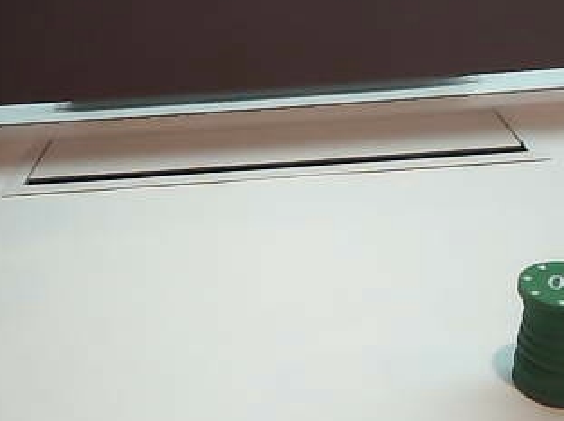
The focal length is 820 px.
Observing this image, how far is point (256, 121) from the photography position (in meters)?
0.702

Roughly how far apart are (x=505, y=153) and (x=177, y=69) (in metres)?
0.283

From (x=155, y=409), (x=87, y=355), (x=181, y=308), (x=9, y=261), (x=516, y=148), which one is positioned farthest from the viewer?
(x=516, y=148)

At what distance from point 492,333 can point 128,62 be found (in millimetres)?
419

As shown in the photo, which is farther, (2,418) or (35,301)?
(35,301)

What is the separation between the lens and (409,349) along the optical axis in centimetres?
39.4

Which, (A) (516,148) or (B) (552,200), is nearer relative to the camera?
(B) (552,200)

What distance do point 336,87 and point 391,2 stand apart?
92mm

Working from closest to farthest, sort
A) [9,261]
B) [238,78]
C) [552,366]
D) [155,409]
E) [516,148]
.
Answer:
[552,366] → [155,409] → [9,261] → [516,148] → [238,78]

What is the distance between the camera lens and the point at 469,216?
51.6 centimetres

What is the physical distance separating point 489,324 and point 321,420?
10.9cm

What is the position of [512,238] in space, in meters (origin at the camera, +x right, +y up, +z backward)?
(0.138, -0.017, -0.488)

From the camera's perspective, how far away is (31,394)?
38.1cm

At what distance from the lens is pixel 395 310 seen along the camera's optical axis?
42.5 centimetres

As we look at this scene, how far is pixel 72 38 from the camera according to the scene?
0.684 metres

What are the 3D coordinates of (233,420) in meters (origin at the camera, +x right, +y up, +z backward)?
(-0.021, -0.092, -0.356)

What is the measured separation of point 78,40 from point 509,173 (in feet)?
1.199

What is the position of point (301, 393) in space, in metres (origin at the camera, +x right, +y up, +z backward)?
(0.009, -0.083, -0.369)

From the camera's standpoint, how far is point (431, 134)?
645 millimetres

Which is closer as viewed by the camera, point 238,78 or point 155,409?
point 155,409

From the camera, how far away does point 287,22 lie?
2.239 feet

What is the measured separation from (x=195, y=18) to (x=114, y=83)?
0.091 m

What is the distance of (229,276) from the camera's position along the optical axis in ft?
1.538
